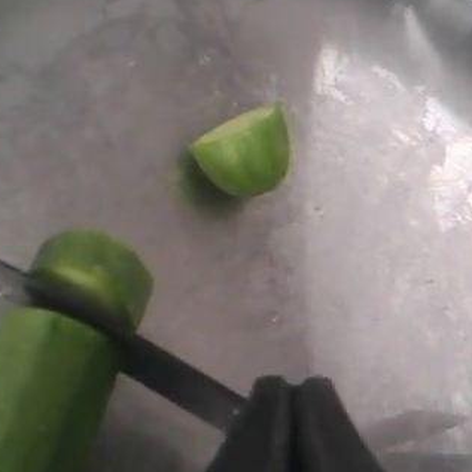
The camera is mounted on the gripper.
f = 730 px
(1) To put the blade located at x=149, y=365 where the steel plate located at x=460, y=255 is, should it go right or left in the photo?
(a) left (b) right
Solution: b
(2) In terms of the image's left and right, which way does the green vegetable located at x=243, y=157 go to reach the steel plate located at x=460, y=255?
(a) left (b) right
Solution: b
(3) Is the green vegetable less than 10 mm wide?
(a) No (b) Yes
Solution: a
